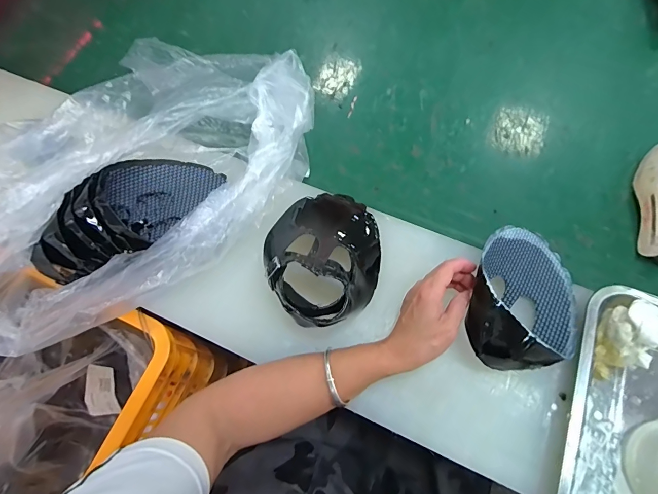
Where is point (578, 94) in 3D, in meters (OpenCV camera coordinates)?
(0.429, -0.262, 0.628)

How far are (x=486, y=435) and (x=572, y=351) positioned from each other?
0.133m

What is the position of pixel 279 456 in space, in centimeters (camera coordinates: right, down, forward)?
(-6.3, 26.3, 45.9)

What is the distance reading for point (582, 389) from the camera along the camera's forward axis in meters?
0.395

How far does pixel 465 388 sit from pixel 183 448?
0.298m

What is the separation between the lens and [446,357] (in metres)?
0.426

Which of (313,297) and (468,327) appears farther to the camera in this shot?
(313,297)

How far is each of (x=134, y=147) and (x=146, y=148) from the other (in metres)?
0.067

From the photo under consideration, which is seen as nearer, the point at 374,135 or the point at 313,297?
the point at 313,297

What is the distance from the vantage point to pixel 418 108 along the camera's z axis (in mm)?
615

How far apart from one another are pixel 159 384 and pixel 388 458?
338 mm

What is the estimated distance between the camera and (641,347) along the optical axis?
37.9cm

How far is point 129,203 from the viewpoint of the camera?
19.79 inches

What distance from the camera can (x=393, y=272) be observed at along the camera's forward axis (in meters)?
0.473

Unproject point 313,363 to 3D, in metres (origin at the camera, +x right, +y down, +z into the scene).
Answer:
(-0.016, 0.124, 0.389)

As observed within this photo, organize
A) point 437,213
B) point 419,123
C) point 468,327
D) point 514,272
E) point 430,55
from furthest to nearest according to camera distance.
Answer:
point 430,55 > point 419,123 > point 437,213 > point 514,272 > point 468,327

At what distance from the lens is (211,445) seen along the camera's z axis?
1.086 ft

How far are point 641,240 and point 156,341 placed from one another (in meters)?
0.670

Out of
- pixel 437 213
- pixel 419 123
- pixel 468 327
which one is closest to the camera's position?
pixel 468 327

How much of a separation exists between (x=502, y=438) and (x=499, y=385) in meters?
0.055

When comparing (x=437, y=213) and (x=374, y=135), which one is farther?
(x=374, y=135)

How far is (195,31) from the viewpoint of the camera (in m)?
0.697

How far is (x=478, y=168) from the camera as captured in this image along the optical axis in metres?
0.571
